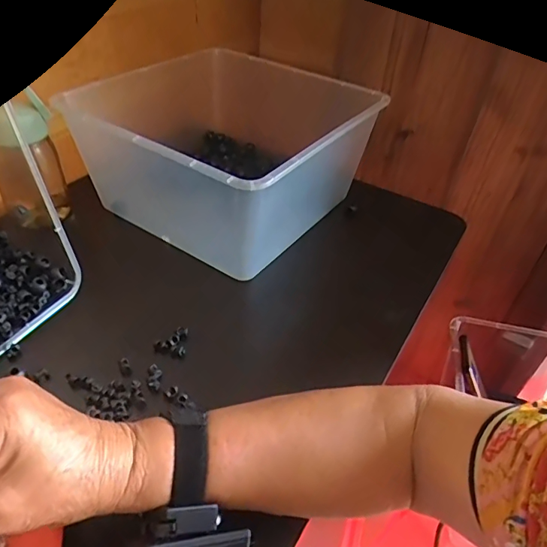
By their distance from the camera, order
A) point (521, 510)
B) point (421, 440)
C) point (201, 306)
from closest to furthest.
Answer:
point (521, 510) → point (421, 440) → point (201, 306)

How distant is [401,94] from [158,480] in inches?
22.47

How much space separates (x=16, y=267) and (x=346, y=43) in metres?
0.501

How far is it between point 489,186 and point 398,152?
0.158 meters

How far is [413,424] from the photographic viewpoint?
310 mm

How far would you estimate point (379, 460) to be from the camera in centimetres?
30.4

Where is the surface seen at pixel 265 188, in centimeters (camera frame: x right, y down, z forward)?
(-0.7, -7.6, 41.1)

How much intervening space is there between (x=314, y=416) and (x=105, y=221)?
39.8 cm

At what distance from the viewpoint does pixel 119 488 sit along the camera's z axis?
0.260 m

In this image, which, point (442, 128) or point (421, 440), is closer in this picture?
point (421, 440)

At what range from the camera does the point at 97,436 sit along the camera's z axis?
0.261 metres

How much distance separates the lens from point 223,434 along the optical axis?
293 millimetres

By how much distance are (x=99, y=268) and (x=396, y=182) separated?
18.99 inches

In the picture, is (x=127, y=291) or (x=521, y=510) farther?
(x=127, y=291)

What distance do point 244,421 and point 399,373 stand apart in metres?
0.791

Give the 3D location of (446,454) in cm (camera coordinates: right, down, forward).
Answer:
(11.1, 11.6, 29.4)

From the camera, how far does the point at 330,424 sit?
12.14 inches

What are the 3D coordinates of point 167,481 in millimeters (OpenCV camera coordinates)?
(-63, 123, 271)

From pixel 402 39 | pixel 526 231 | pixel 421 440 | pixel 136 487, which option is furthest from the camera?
pixel 526 231

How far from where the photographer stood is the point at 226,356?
53.8cm

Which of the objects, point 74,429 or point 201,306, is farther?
point 201,306

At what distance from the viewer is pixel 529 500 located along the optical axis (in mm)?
231

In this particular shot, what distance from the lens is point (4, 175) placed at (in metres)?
0.525
